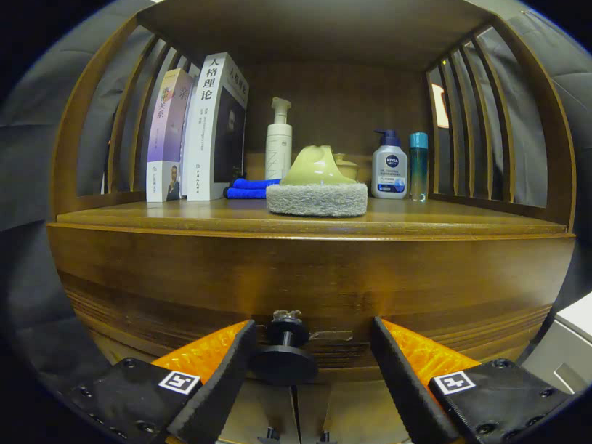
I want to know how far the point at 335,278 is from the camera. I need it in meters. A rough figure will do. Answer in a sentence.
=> Relative to the camera, the point at 335,278 sits at a depth of 0.13 m.
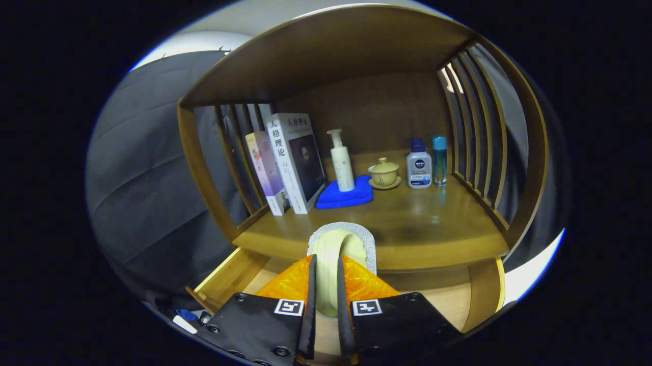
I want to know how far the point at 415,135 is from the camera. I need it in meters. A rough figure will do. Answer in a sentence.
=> Relative to the camera, the point at 415,135 sits at a depth of 0.40 m.
